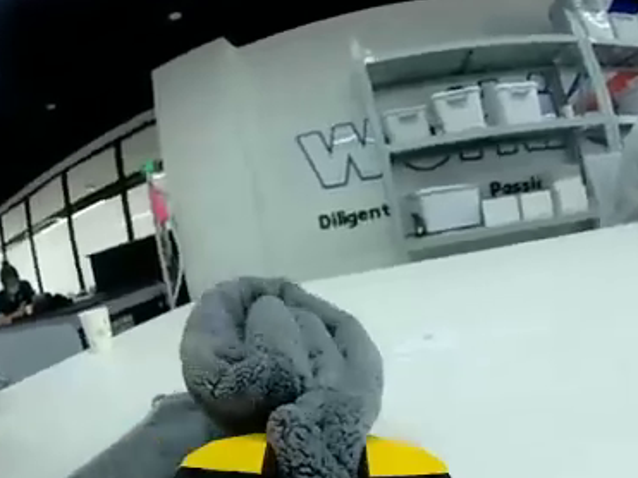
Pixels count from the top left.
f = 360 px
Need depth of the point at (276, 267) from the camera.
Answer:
9.1 ft.
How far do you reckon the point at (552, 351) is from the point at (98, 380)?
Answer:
Looks like 1.9 ft.
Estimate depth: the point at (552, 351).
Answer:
Maybe 0.9 ft.
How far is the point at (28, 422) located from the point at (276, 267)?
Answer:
Looks like 8.1 ft.
